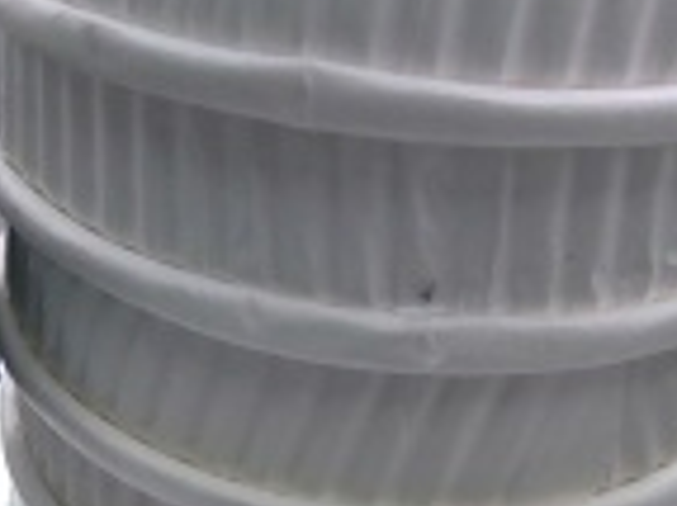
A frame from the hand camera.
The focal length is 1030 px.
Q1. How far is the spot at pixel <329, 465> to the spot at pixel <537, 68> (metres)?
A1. It's about 0.03 m.

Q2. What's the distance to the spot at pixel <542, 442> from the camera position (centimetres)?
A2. 7 cm from the camera.

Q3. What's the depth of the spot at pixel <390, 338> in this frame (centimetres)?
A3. It's 6 cm away.

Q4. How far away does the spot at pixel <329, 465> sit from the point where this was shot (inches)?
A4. It's about 3 in away.

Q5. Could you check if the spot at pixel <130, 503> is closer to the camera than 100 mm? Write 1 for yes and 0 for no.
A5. 1

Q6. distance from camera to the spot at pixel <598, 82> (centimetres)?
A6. It's 6 cm away.

